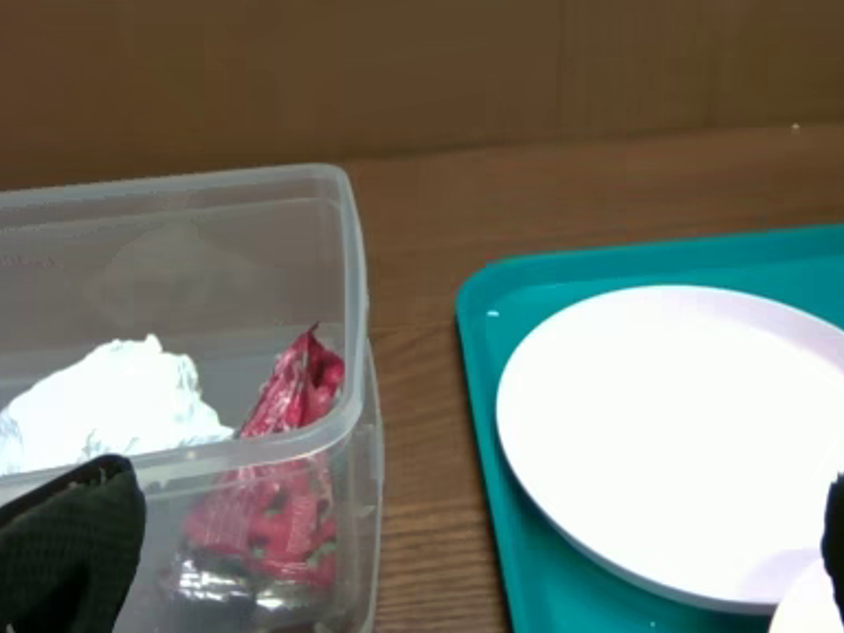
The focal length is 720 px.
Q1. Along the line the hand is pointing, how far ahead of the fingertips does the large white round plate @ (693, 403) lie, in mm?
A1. 199 millimeters

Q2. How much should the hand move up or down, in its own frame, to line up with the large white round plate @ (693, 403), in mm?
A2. 144 millimeters down

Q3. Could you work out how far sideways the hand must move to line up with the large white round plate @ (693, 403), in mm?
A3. 97 millimeters to the right

